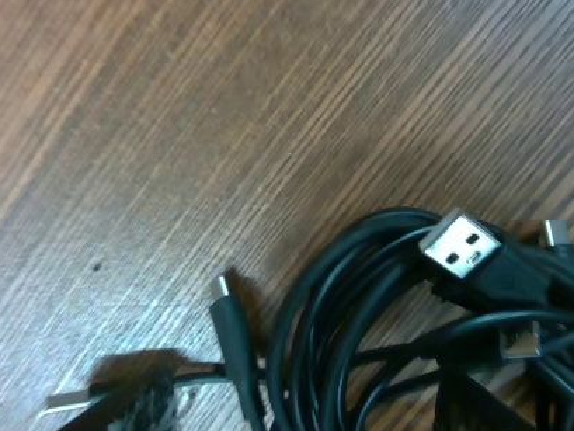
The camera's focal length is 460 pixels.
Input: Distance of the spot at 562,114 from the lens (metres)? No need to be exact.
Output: about 0.12 metres
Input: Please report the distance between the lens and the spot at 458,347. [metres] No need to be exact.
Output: about 0.11 metres
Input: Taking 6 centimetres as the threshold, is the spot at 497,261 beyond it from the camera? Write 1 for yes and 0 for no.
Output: 1
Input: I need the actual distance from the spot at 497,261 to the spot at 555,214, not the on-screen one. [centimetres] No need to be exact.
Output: about 4 centimetres
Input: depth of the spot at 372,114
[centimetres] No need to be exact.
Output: about 13 centimetres
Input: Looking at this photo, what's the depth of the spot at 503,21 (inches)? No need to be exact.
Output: about 5 inches
